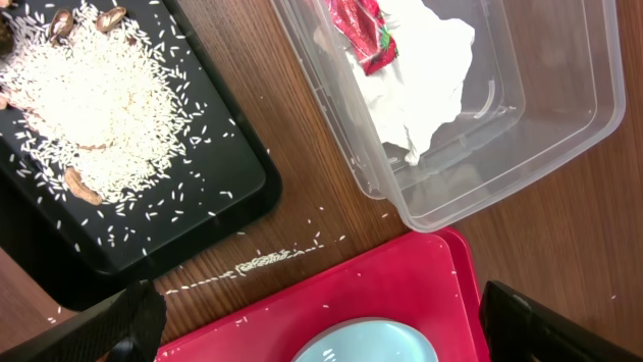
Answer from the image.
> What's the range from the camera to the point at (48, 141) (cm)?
Approximately 25.0 cm.
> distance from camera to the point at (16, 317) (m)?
Approximately 0.273 m.
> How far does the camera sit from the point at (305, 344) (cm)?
Approximately 34.0 cm.
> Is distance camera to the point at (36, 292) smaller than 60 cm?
Yes.
